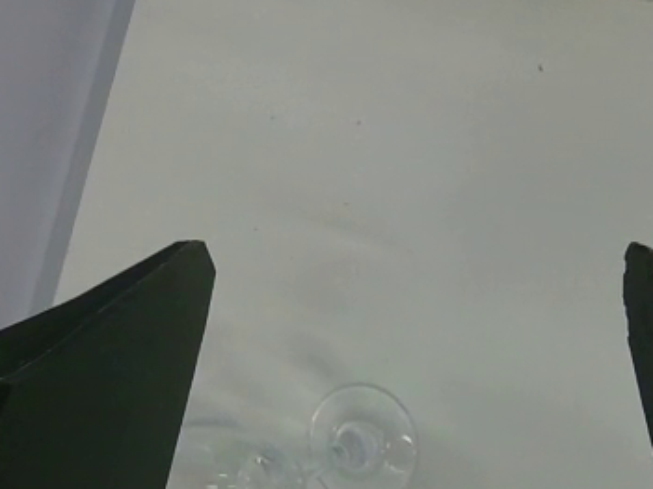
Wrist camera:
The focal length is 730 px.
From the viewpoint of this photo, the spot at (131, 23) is 536mm away.
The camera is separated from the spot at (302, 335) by 457mm.
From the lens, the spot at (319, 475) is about 447mm away.
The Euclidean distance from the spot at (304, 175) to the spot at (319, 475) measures 180mm.
